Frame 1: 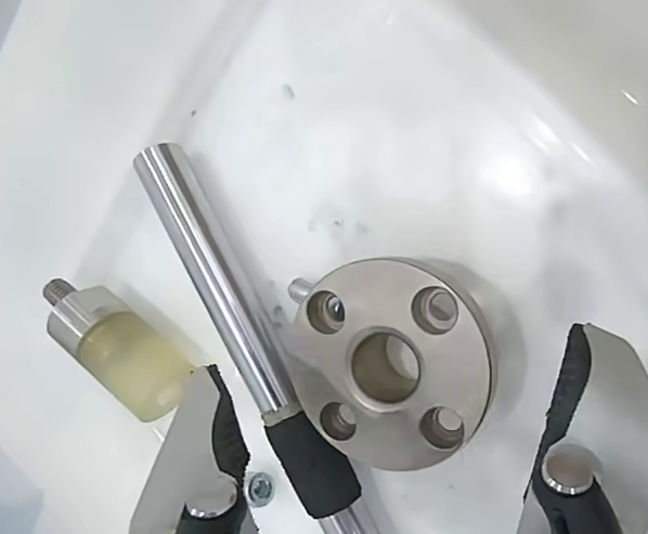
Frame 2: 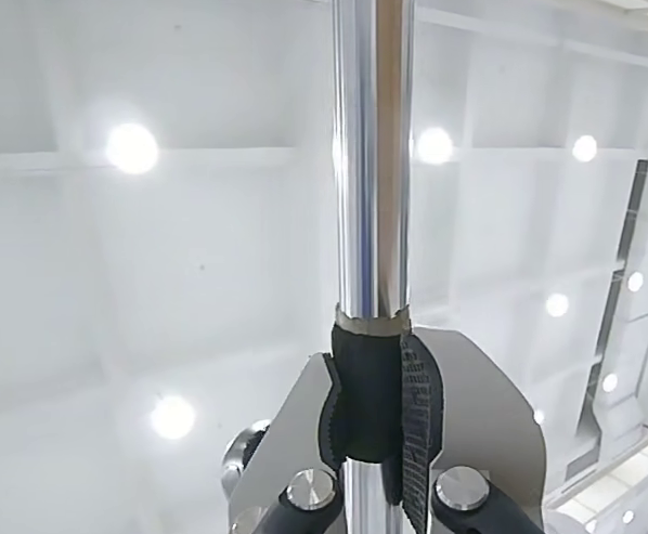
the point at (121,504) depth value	135.1 in
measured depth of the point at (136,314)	130.3 in
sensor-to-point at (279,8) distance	133.1 in
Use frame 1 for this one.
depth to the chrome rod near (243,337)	6.7 in
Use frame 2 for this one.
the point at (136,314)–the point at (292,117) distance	59.3 in
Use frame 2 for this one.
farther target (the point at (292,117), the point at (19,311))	the point at (292,117)
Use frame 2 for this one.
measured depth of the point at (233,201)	135.1 in
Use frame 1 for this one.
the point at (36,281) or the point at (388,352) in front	the point at (388,352)
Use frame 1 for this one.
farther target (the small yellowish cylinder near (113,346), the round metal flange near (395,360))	the small yellowish cylinder
